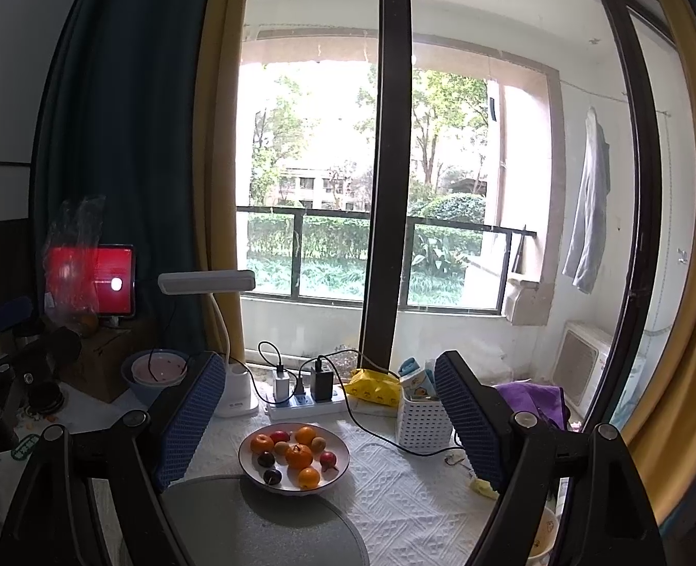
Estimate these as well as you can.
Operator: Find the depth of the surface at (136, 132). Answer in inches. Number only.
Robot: 21.5
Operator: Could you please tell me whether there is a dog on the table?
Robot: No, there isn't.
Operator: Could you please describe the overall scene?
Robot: A table with a white textured cover stands in front of large glass doors, holding a plate of fruit, a desk lamp, a power strip with cables and a white basket. Dark and mustard-coloured curtains frame the view of a balcony with greenery beyond it. Two dark gripper devices with blue ribbed pads are visible in the foreground.
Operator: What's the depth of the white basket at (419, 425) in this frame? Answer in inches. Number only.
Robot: 19.5
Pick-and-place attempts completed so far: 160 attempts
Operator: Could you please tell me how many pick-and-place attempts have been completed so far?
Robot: So far, 160 attempts have been completed.
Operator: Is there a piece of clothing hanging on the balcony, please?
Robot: Yes, a light-coloured garment is hanging by the balcony wall.
